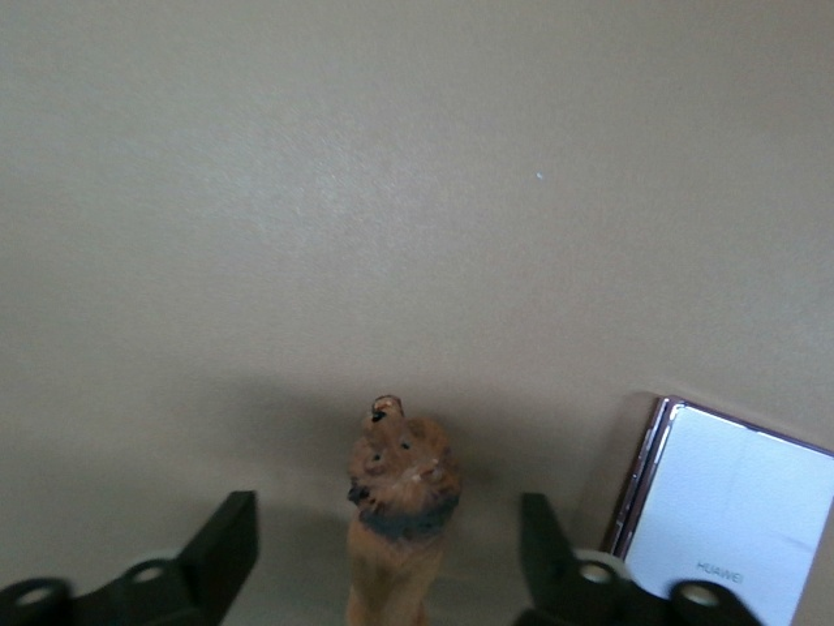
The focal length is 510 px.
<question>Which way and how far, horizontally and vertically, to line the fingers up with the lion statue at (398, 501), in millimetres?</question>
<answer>Jog 4 millimetres to the right and 12 millimetres up.</answer>
